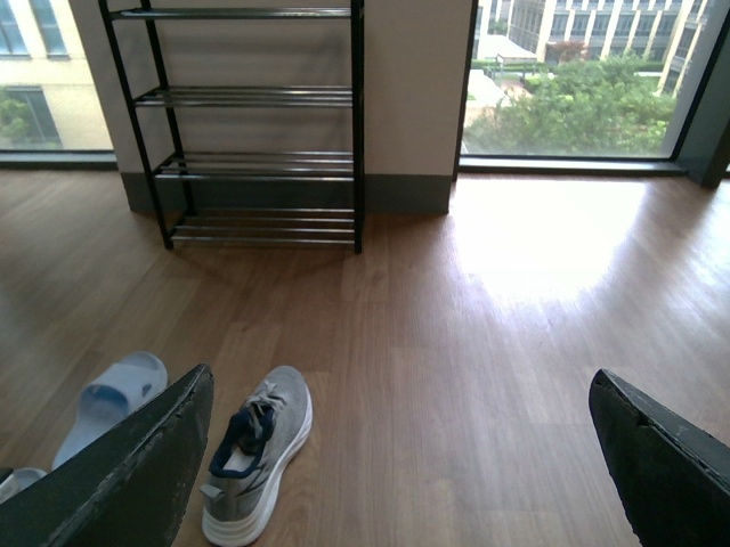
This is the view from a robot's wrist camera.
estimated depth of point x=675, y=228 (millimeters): 1296
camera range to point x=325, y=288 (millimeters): 1002
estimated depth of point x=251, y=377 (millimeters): 773
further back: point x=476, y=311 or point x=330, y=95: point x=330, y=95
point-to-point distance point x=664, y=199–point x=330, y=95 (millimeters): 1145
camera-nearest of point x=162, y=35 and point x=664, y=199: point x=162, y=35
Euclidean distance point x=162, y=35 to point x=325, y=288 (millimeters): 723
